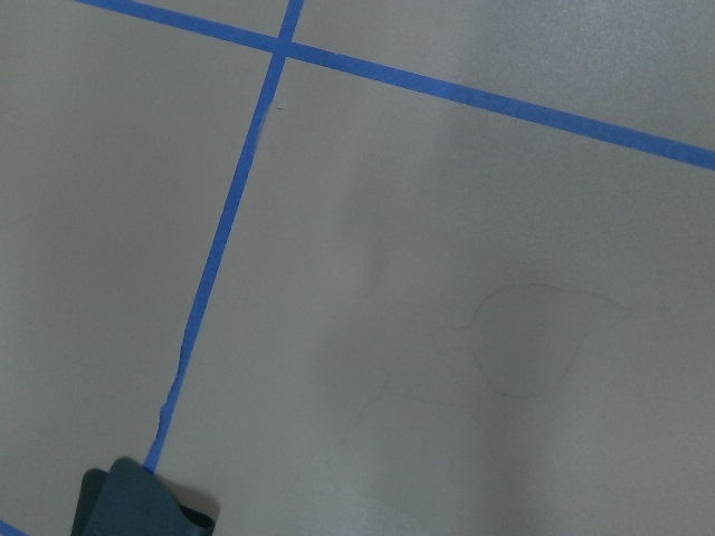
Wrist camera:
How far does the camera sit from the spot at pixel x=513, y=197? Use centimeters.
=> 30.6
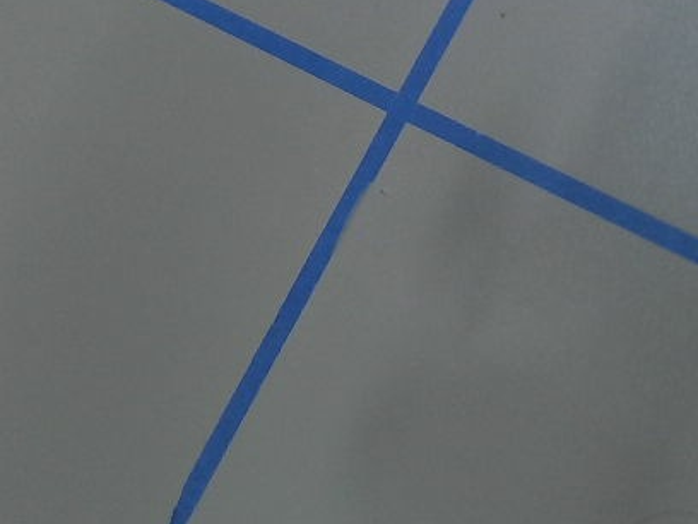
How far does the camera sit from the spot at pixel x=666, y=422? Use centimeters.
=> 30.9
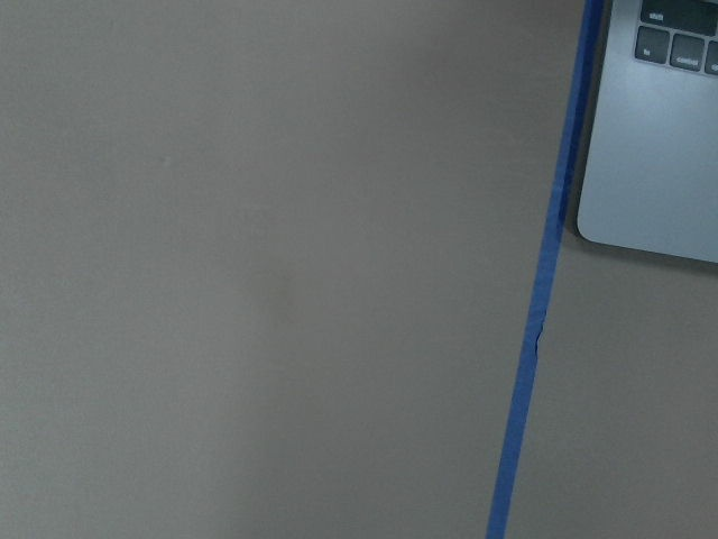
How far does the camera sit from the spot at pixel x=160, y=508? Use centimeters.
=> 25.3
